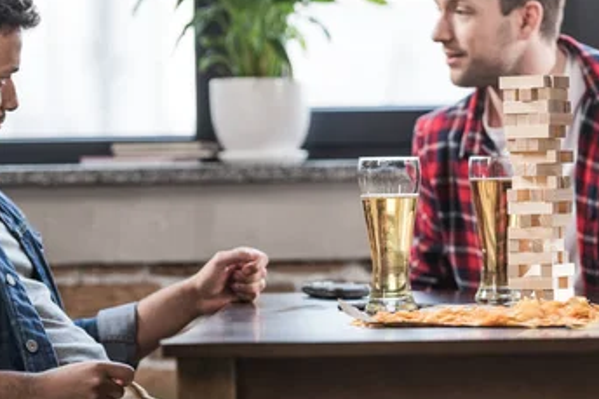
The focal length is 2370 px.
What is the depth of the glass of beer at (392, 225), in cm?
271.7
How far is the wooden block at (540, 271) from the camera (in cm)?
274.1
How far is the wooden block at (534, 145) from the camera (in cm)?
276.1
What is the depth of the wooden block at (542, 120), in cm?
276.5
